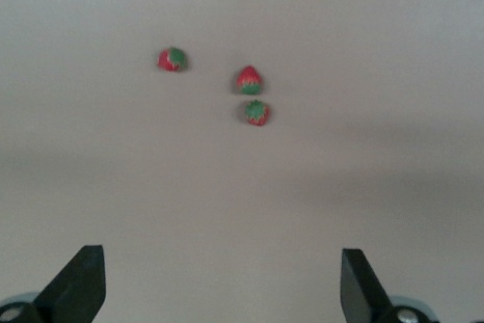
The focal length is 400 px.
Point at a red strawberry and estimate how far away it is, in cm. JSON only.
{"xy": [248, 81], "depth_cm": 52.0}
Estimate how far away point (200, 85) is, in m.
0.539
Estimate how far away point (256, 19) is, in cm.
52.0
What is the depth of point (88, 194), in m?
0.569
